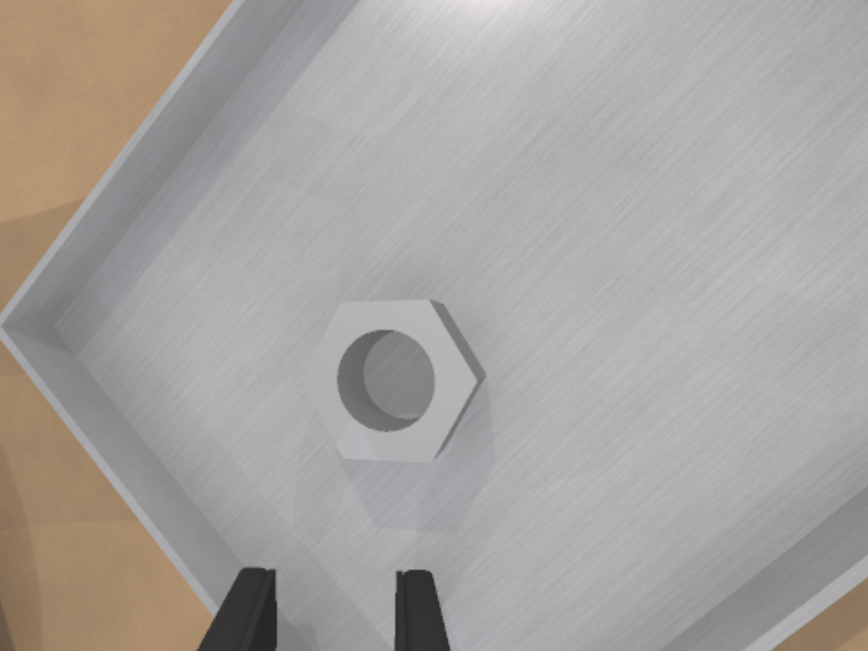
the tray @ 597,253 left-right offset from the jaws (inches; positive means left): -2.2
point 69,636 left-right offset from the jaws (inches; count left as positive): 3.1
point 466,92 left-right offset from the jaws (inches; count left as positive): -1.1
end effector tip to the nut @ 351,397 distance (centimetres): 4.5
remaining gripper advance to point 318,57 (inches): 1.4
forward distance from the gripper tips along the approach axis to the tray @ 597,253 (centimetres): 1.0
